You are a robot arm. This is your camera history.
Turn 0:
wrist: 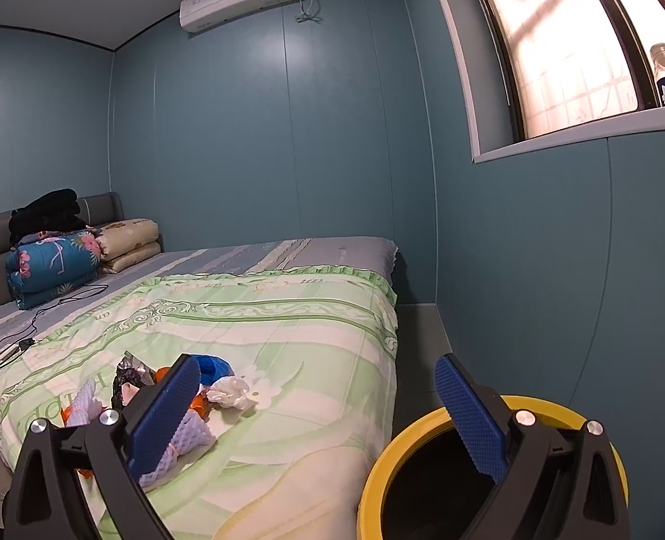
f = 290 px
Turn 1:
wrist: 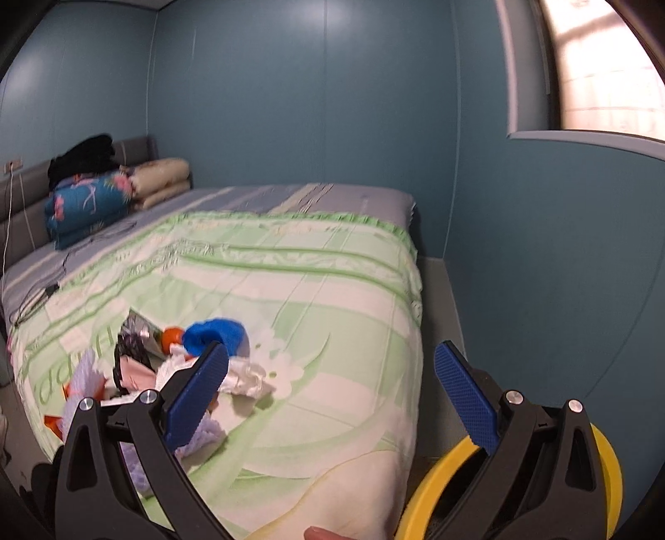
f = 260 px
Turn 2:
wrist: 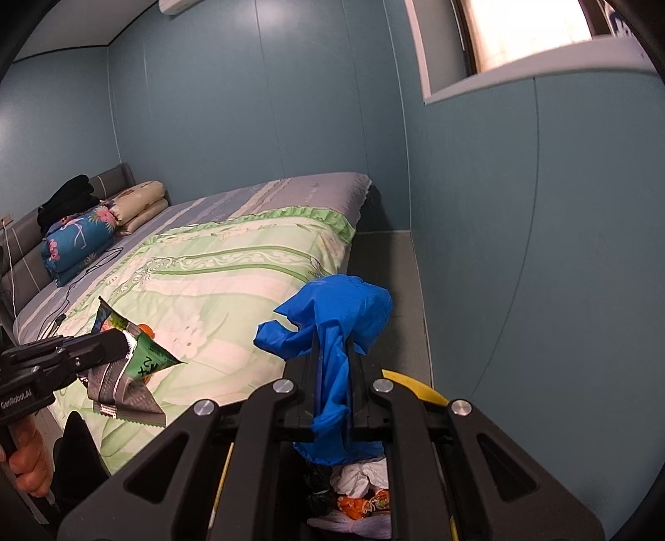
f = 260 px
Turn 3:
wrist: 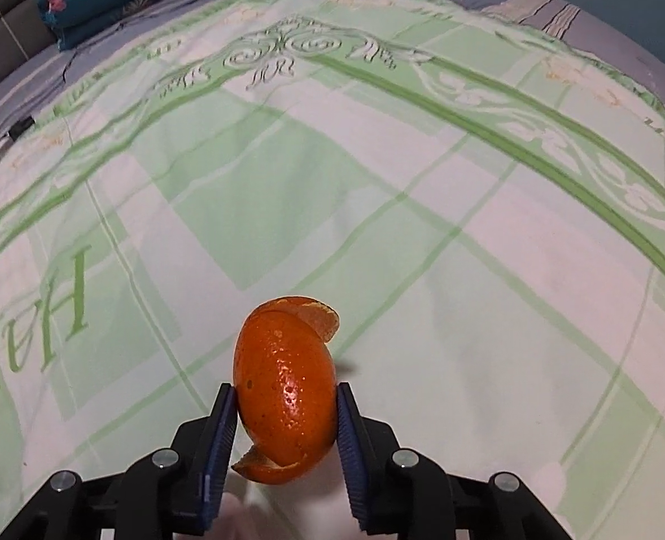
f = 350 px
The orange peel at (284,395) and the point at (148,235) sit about 18.2 centimeters from each other.
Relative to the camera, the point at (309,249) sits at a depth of 20.4 centimeters.
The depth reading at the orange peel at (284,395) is 9.8 centimeters.
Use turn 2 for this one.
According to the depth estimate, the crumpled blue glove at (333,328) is 10.4 centimeters from the camera.
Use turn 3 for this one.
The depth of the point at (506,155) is 22.7 centimeters.
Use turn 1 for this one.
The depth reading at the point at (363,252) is 55.3 centimeters.
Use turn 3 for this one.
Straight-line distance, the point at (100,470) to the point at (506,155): 33.4 centimeters.
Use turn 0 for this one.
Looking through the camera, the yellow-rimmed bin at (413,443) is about 24.2 centimeters away.
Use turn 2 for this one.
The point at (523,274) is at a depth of 23.0 centimeters.
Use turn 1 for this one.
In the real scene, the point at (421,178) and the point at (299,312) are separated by 140.8 centimeters, point to point.
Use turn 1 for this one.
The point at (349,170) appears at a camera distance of 158.0 centimeters.
